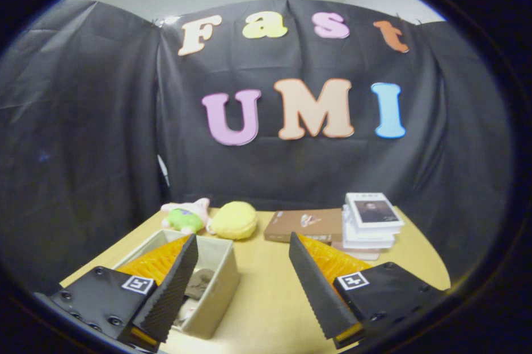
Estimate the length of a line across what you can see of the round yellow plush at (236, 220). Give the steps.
Real size ≈ 14.9 cm
Opposite edges: (212, 220), (256, 220)
Size in pixels = 256 - 212 = 44 px
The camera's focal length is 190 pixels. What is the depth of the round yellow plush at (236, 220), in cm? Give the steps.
Depth = focal length × real size / size in pixels = 190 × 14.9 / 44 = 64.3 cm
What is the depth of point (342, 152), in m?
0.795
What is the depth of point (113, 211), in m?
0.654
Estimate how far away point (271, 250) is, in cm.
52.8
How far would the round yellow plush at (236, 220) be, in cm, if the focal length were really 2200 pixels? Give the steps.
Depth = focal length × real size / size in pixels = 2200 × 14.9 / 44 = 745.0 cm
